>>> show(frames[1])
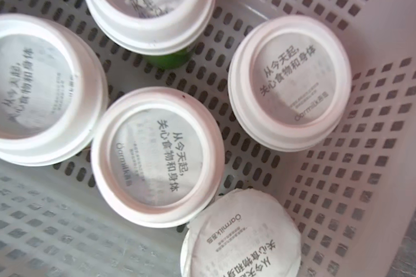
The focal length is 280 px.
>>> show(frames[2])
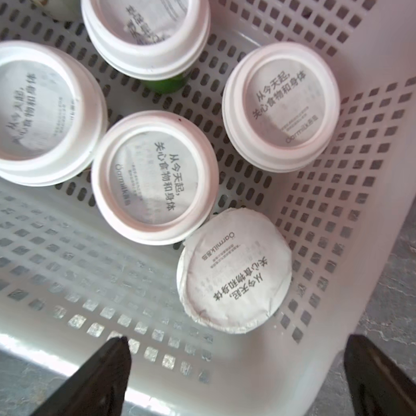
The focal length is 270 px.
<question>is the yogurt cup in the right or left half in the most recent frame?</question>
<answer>Right.</answer>
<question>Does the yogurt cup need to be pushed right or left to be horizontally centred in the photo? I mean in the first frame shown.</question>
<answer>Left.</answer>
